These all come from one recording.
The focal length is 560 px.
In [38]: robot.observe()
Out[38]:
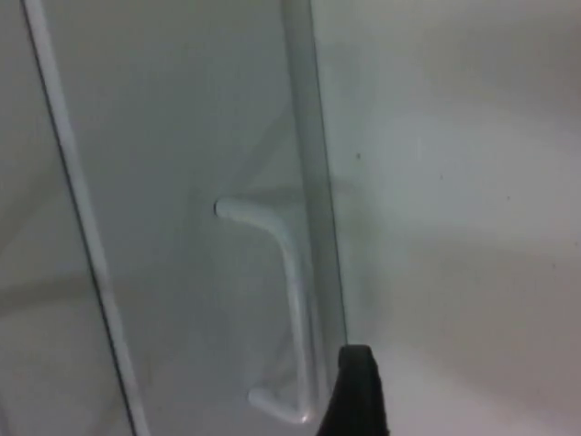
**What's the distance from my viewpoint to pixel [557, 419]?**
17.1 cm.

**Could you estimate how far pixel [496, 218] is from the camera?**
16.6 cm.

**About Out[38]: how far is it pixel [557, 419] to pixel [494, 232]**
6.0 cm.

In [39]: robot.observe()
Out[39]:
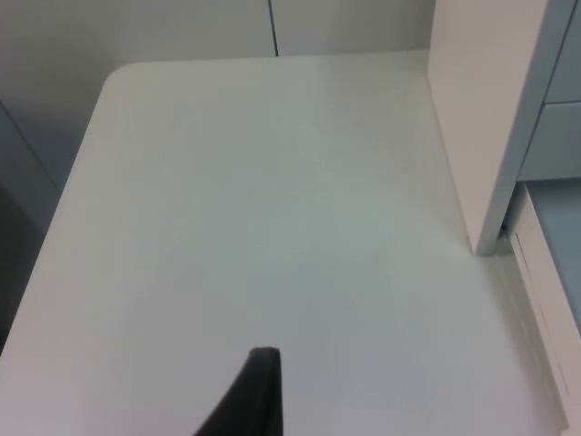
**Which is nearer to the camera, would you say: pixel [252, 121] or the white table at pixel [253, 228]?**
The white table at pixel [253, 228].

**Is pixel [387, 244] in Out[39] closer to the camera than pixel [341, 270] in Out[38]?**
No.

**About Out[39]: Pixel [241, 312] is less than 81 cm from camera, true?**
Yes.

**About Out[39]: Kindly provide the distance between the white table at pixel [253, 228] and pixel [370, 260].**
11.6 cm.

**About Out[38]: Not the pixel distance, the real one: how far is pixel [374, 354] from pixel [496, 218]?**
8.0 cm.

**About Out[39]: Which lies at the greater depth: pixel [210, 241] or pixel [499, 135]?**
Pixel [210, 241].

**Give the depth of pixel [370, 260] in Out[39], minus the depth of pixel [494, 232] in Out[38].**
33.8 cm.

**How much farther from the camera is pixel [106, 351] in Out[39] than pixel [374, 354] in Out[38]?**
25.4 cm.

